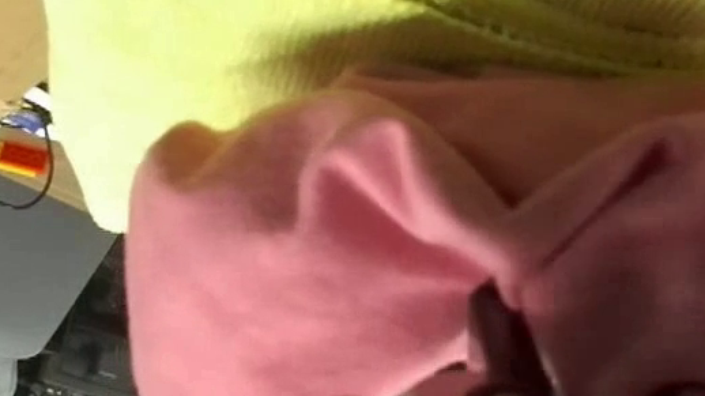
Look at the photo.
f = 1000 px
Is point (588, 142) at less than 300 mm from the camera? Reply YES or NO. -> YES.
From the camera's point of view, is point (460, 121) or point (31, 391) farther away? -> point (31, 391)
how far is the pink cloth at pixel (316, 274) from point (282, 192) in real life
(in millimeters) Just the number. -> 15
